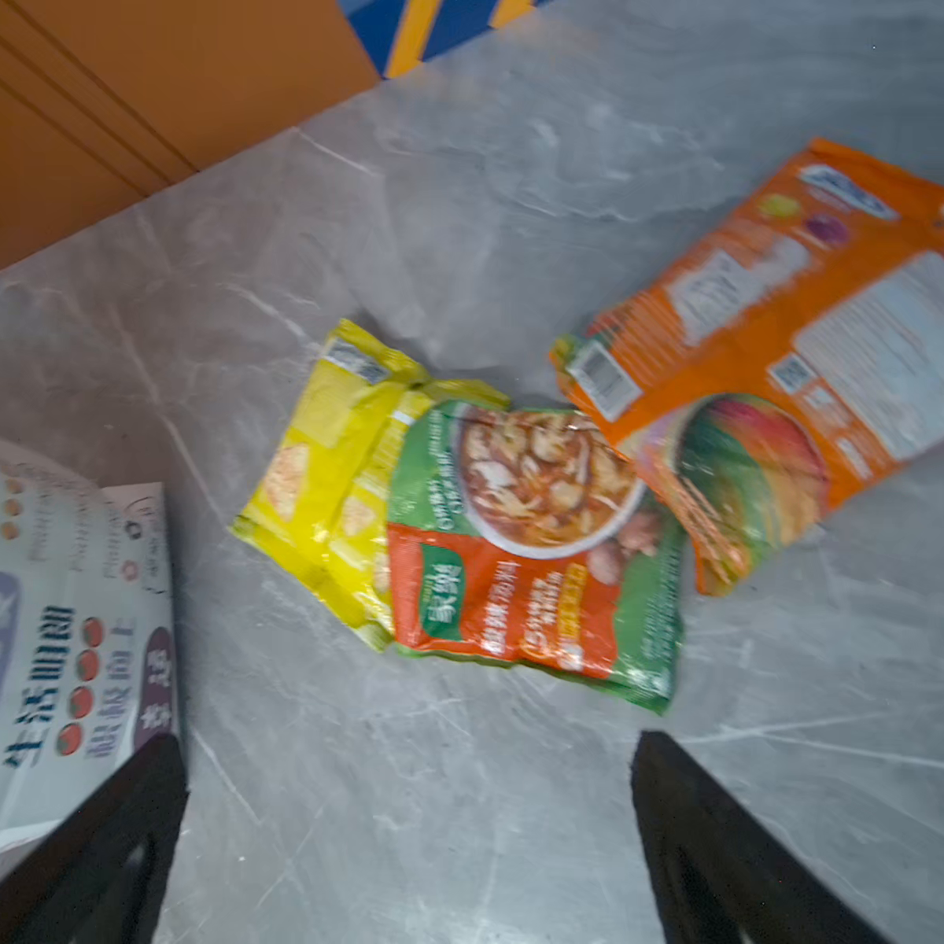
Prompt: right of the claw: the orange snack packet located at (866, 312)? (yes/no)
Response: yes

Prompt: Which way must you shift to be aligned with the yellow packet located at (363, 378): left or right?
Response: Should be left.

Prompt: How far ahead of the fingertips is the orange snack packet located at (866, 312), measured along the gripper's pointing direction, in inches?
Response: Still 5.4 in.

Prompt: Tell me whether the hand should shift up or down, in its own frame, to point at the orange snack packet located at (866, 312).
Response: Move up.

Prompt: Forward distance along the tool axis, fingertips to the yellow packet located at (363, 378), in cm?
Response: Still 23.2 cm.

